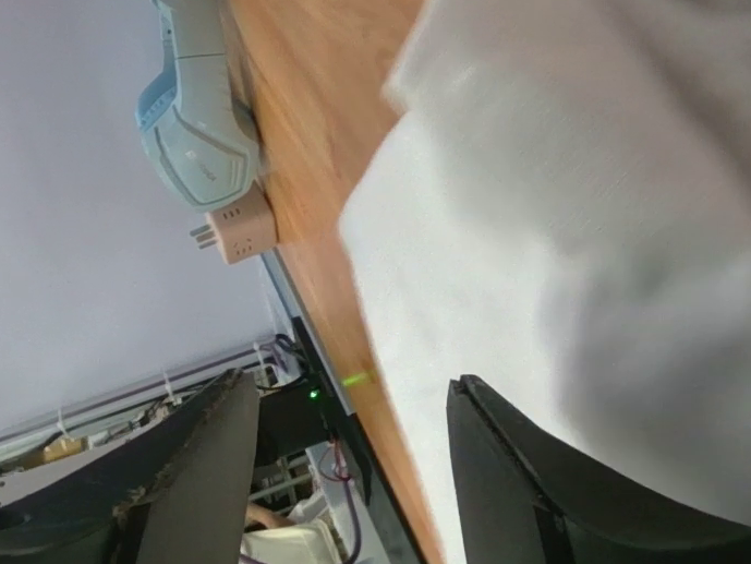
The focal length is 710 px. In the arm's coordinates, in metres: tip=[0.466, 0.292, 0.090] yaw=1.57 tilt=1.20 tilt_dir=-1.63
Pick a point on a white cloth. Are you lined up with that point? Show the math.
White cloth: pixel (624, 59)
Spot straight below the gripper: (609, 291)
Error right in the image ≈ -0.010 m (as if seen from straight overhead; perspective puts the point's pixel right of the landing spot)
Error up in the image ≈ 0.055 m
Image right, in the arm's axes = (cos(yaw), sin(yaw)) = (cos(1.57), sin(1.57)) = (0.001, 1.000)
Image up, in the arm's axes = (-sin(yaw), cos(yaw)) = (-1.000, 0.001)
Move = error right * image right + error up * image up = -0.010 * (0.001, 1.000) + 0.055 * (-1.000, 0.001) = (-0.055, -0.010) m
Goal = tip + move = (0.466, 0.292) + (-0.055, -0.010) = (0.411, 0.282) m
Distance to move = sqrt((-0.055)^2 + (-0.010)^2) = 0.056 m
Lined up (within 0.02 m)? 0.056 >= 0.02, so no
